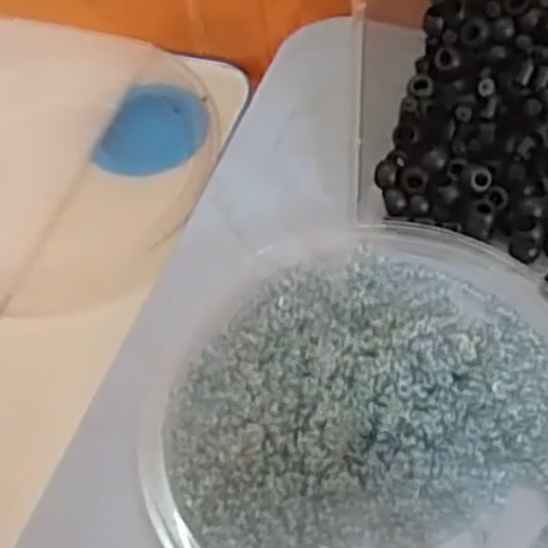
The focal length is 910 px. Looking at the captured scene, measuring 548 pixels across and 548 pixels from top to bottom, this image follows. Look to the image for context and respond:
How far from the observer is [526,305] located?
485 mm

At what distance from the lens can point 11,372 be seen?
59.3 centimetres

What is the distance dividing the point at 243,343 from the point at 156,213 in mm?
208

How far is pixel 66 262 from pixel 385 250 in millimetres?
241

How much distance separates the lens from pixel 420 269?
0.505 m

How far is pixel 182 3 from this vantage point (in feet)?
2.298

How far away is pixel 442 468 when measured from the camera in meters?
0.431

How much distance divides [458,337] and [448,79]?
6.72 inches

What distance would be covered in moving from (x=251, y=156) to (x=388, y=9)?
5.55 inches

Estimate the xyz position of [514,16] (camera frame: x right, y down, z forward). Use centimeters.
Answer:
(14.0, -14.9, 52.3)

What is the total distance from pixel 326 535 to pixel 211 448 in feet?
0.228

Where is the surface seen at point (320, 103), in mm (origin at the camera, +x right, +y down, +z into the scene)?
(30, -109, 583)

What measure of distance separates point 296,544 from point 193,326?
0.427 feet

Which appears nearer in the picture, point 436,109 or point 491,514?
point 491,514

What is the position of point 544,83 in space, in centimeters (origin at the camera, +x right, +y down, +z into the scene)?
(15.4, -10.8, 51.3)

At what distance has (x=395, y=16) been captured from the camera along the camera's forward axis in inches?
23.99

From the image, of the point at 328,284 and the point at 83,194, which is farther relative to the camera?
the point at 83,194

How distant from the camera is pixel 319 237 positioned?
1.733 ft

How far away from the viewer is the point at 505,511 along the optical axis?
42.4 cm

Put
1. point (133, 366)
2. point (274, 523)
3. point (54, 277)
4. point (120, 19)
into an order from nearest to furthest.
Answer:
1. point (274, 523)
2. point (133, 366)
3. point (54, 277)
4. point (120, 19)

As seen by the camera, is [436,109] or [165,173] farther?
[165,173]

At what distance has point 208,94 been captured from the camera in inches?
26.90

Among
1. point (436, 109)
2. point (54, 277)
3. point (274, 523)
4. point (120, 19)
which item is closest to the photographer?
point (274, 523)
